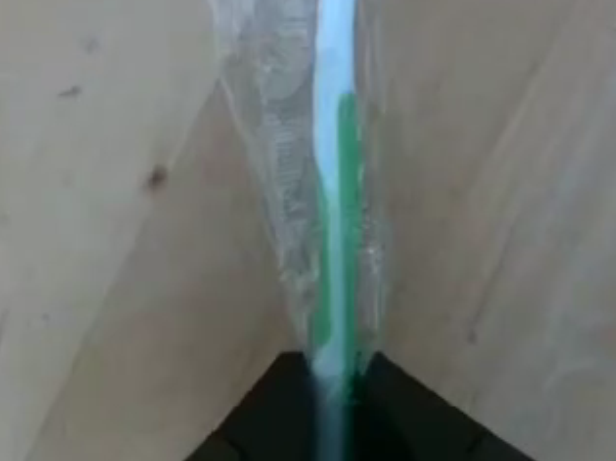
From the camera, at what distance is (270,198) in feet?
0.341

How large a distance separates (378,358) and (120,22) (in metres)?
0.068

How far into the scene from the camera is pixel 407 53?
10.4 cm

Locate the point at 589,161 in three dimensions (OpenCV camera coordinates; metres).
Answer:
(0.045, -0.011, 0.106)

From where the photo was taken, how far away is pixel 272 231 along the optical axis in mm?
104

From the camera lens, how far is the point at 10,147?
103 mm

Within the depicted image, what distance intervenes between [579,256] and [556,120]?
23mm

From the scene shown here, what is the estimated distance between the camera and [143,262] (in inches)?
4.10

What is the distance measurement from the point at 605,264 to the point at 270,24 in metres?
0.067

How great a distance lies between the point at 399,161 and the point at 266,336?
0.036 m

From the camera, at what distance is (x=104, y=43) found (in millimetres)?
103

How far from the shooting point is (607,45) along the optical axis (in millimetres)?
105

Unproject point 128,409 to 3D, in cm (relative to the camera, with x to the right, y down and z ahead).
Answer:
(-3.1, 3.1, 10.5)

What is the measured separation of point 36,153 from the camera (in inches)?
4.05

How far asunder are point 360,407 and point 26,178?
0.215 ft

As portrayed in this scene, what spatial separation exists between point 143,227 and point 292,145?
0.028 m

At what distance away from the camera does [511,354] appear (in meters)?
0.106

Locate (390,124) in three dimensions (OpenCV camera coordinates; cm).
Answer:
(1.3, -1.7, 10.4)
